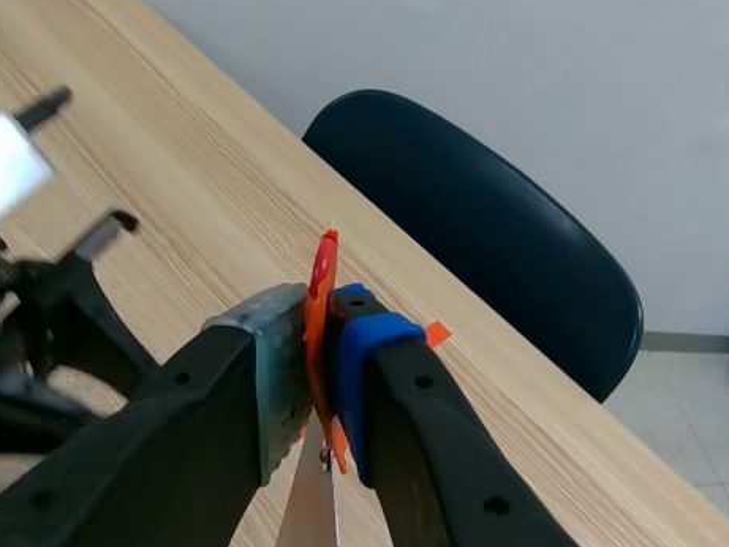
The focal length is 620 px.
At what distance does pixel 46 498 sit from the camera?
0.210 feet

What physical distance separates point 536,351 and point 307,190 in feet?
0.93

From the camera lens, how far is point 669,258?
55.50 inches

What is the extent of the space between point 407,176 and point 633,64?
1.921ft

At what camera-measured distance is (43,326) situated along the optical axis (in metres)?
0.28

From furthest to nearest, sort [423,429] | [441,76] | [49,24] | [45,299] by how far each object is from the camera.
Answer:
[441,76], [49,24], [45,299], [423,429]

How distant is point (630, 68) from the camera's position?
3.378ft

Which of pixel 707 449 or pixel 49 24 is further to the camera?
pixel 707 449

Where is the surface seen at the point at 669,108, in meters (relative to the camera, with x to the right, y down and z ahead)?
(0.548, -0.296, 1.099)

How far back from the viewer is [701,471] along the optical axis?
147.6 centimetres

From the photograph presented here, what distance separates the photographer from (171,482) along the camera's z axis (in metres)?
0.08

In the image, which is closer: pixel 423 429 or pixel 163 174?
pixel 423 429

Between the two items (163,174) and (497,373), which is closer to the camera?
(497,373)

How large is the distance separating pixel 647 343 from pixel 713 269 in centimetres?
29.1

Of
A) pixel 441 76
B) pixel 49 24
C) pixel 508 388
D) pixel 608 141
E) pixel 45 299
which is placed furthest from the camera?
pixel 608 141

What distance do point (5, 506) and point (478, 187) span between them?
619mm

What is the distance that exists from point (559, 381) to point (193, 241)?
35.5cm

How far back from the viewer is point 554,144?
1126mm

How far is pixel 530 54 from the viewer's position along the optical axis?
988 millimetres

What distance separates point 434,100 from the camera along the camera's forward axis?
1025 mm

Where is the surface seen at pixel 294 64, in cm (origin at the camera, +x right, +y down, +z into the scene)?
(-10.4, -31.5, 94.4)

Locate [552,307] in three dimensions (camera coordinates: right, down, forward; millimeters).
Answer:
(185, 34, 604)

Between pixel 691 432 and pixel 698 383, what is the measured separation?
0.19m
